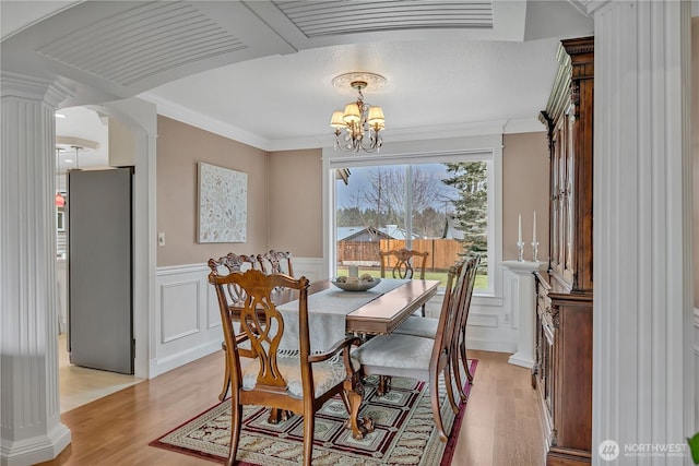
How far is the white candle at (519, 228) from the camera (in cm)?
408.4
